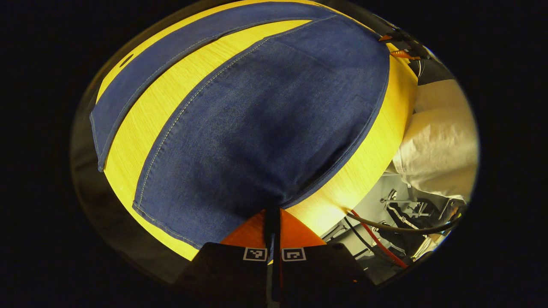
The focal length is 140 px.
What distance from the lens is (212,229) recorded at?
0.137 meters

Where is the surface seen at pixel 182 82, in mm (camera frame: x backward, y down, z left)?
(-116, -102, 111)

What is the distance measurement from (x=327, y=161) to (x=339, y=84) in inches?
4.35

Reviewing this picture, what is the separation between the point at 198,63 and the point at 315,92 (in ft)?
0.496

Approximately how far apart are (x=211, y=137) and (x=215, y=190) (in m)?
0.063

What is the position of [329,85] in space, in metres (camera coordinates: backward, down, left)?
(-0.131, -0.095, -0.066)

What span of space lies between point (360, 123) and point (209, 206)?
0.694 feet

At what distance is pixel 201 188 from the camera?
0.130 meters

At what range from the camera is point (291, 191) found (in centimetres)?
14.2

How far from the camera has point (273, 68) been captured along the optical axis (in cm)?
12.3

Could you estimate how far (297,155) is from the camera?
138 millimetres

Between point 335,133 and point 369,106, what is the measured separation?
7.8 cm

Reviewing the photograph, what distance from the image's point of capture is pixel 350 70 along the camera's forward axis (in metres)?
0.131

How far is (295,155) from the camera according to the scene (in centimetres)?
13.8

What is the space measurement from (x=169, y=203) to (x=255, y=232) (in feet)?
0.401

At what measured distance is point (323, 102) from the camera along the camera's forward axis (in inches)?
5.24

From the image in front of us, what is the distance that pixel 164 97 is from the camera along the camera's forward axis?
115mm

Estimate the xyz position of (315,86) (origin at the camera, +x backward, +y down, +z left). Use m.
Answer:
(-0.130, -0.089, -0.047)
